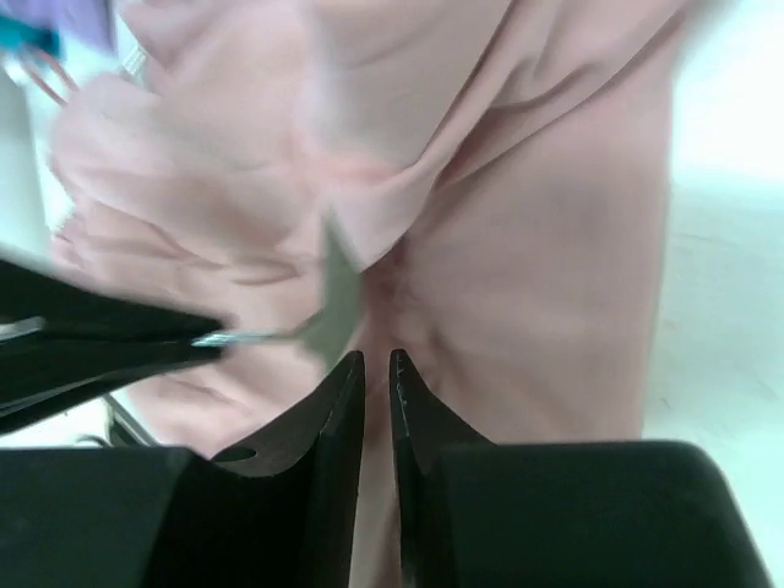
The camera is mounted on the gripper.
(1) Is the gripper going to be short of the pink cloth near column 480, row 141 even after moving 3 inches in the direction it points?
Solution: No.
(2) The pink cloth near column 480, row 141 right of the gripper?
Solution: Yes.
